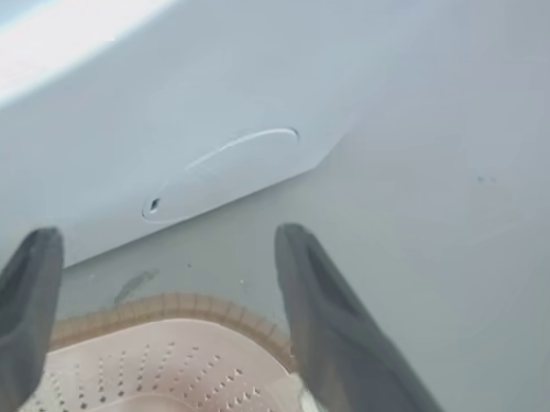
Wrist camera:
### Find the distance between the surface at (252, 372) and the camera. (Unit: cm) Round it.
30 cm.

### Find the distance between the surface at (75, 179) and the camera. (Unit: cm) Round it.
25 cm.

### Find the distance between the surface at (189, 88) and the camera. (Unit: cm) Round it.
23 cm.

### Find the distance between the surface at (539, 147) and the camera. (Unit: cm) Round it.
55 cm.

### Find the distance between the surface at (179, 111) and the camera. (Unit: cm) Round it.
24 cm.

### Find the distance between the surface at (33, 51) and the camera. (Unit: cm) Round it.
17 cm.

